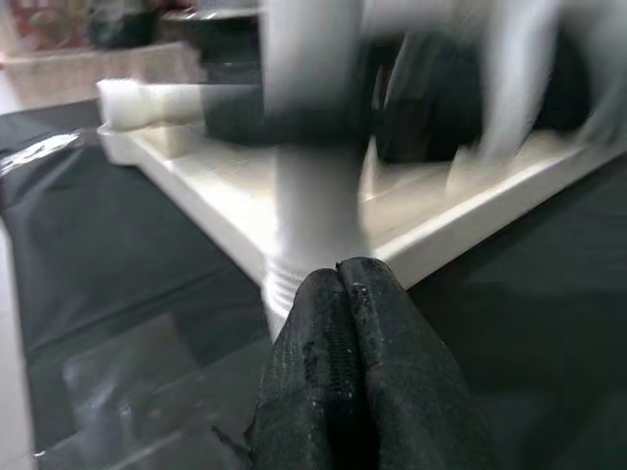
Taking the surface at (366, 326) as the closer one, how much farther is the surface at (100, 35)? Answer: roughly 81.6 cm
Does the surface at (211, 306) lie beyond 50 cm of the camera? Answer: no
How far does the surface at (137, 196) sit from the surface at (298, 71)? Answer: roughly 24.2 cm
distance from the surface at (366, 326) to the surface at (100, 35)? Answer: roughly 105.9 cm
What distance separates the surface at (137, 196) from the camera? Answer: roughly 30.8 cm
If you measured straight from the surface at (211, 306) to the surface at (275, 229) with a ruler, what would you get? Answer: roughly 8.7 cm
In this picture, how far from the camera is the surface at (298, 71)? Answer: roughly 10.8 cm
